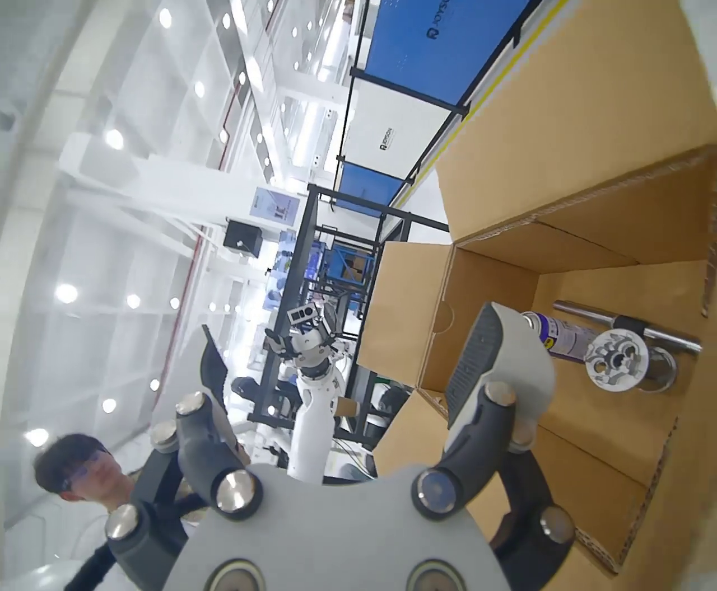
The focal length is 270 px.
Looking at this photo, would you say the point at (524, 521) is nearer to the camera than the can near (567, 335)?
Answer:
yes
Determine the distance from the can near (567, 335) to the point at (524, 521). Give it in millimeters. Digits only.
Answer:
292
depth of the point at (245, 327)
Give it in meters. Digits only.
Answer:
5.413
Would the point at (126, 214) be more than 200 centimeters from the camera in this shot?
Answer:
yes
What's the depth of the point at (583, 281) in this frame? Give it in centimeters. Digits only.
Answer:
34.2
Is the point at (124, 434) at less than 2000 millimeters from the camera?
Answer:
no
